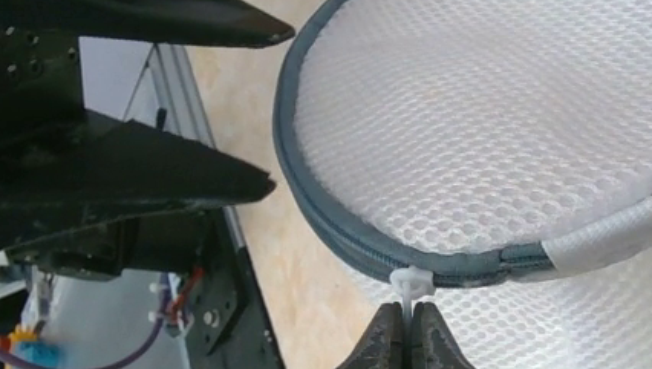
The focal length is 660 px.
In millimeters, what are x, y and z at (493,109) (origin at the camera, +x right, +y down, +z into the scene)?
(44, -20, 170)

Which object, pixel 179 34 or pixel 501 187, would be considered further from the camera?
pixel 179 34

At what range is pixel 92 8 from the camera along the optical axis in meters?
0.172

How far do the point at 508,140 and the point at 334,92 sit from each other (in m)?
0.064

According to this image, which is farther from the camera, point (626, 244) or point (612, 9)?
point (612, 9)

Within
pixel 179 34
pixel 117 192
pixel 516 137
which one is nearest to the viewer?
pixel 516 137

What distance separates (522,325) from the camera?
17.5cm

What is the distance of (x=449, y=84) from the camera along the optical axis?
185 mm

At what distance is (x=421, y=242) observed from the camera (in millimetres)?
152

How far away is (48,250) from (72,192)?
31.1 cm

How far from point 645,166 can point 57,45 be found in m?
0.184

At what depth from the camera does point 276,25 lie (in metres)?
0.188

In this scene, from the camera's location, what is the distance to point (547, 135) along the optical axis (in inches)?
6.13

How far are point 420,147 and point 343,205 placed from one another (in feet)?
0.082

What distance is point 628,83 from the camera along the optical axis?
6.13 inches

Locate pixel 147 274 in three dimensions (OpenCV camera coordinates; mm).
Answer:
(-175, 92, 696)

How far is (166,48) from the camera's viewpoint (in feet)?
2.537

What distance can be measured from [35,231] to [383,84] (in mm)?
109

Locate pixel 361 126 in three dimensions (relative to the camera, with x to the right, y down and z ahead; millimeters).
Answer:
(11, -16, 190)

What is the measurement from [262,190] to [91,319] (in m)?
0.693

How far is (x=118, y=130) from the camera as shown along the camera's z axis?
9.15 inches

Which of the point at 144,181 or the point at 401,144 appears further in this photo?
the point at 144,181

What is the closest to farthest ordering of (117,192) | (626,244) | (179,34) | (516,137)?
(626,244) → (516,137) → (179,34) → (117,192)
